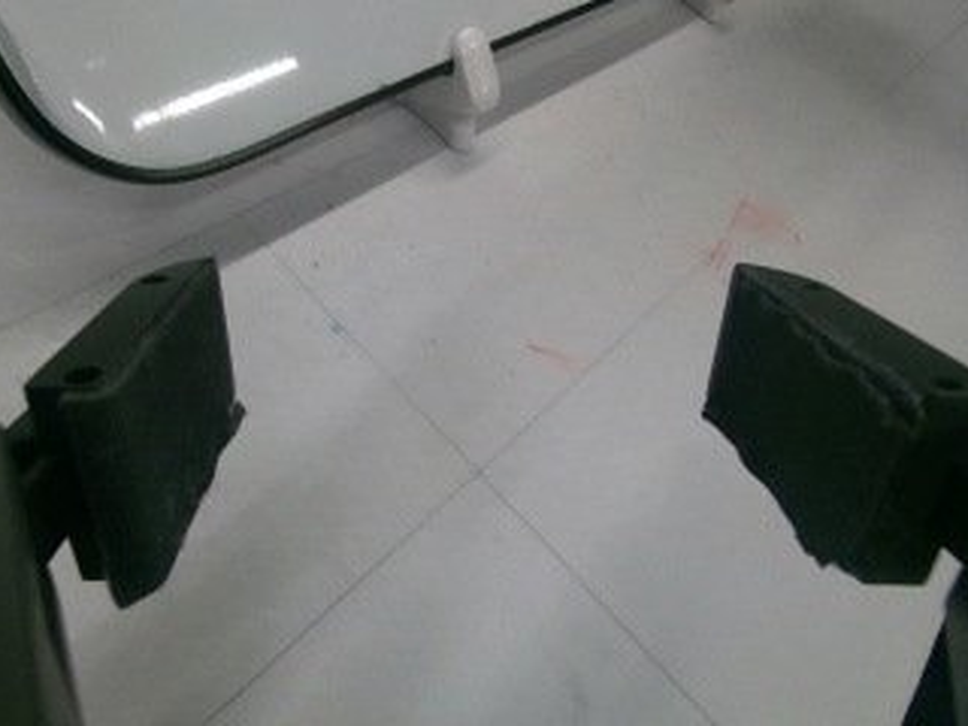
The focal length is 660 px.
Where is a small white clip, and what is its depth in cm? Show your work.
Location: (449, 101)
Edge pixels: (432, 129), (492, 58)
Size in pixels = sqrt((492 - 432)^2 + (129 - 58)^2) = 93 px
Physical size: about 2.9 cm
Distance from the camera = focal length * physical size / size in pixels = 660 * 2.9 / 93 = 20.6 cm
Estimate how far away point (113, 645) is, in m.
0.12
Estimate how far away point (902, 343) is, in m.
0.08
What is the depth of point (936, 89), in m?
0.32
